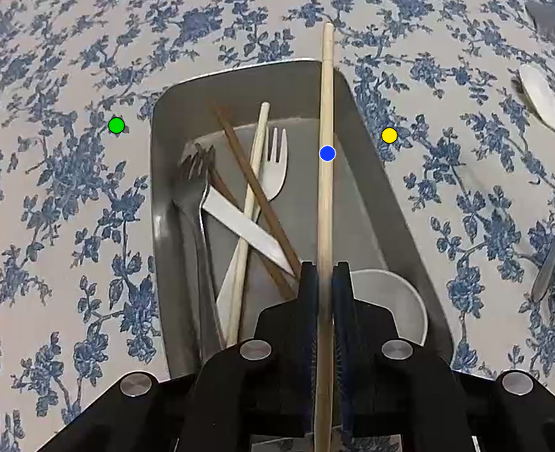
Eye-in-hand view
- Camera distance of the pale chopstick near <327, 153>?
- 0.148 m
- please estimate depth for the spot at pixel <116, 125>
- 0.292 m
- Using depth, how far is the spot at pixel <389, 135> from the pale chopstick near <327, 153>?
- 0.141 m
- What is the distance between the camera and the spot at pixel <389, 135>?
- 0.269 m
